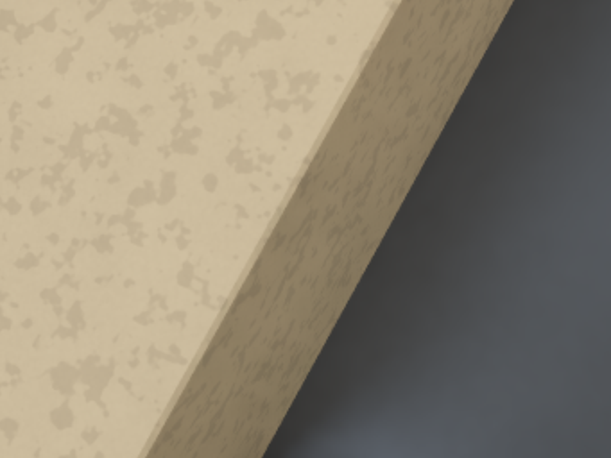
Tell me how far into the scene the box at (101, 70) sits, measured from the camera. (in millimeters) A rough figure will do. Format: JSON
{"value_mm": 156}
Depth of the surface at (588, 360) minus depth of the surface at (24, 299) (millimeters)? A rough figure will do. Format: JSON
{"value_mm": 59}
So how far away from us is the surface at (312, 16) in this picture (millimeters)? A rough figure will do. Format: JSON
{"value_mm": 151}
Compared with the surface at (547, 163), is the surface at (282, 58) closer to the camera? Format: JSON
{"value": true}
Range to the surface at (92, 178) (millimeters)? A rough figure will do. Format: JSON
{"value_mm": 154}
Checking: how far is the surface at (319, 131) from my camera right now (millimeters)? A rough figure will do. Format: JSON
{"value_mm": 148}
